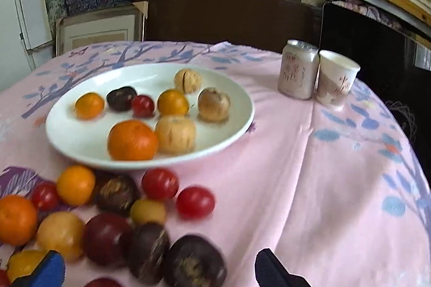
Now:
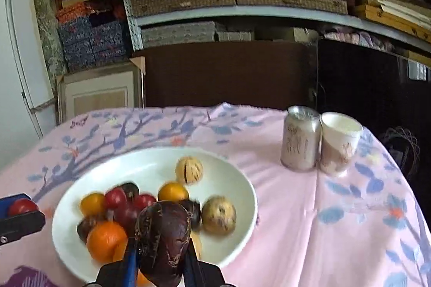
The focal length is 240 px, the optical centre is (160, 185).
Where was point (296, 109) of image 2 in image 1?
[295, 42]
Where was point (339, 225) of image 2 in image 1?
[335, 146]
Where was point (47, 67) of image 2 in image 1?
[48, 11]
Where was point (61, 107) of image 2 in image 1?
[59, 49]
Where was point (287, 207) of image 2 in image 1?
[283, 122]
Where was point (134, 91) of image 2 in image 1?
[135, 33]
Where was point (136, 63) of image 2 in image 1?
[138, 7]
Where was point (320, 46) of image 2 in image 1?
[326, 10]
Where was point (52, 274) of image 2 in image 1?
[41, 169]
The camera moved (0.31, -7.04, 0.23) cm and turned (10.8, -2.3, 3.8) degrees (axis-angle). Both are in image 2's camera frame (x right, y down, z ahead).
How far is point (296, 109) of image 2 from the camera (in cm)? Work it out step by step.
Match in image 1: (295, 42)
Lens distortion: too large to triangulate
Estimated depth ≈ 32.4 cm
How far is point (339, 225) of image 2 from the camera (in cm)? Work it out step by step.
Match in image 1: (335, 146)
Lens distortion: too large to triangulate
Estimated depth ≈ 23.2 cm
